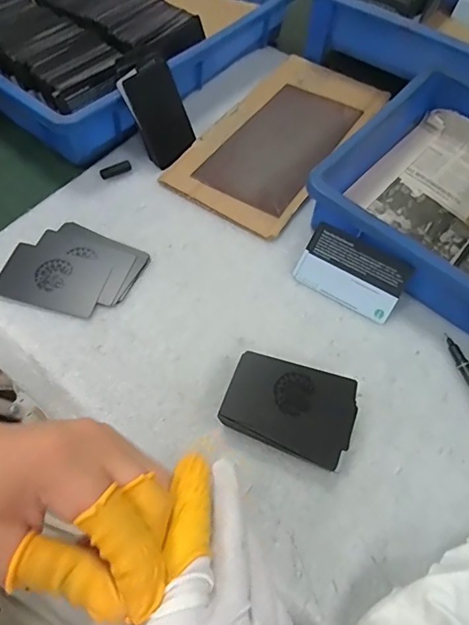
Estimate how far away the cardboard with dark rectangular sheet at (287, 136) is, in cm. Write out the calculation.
Endpoints: (336, 72), (219, 215)
True size ≈ 20.1 cm
Apparent size = √((336 − 219)² + (215 − 72)²) = 185 px
Focal length ≈ 450 px
Depth = focal length × true size / apparent size = 450 × 20.1 / 185 = 48.9 cm
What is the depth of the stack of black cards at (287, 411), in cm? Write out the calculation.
Endpoints: (230, 381), (352, 430)
True size ≈ 9.6 cm
Apparent size = √((352 − 230)² + (430 − 381)²) = 131 px
Depth = focal length × true size / apparent size = 450 × 9.6 / 131 = 33.0 cm
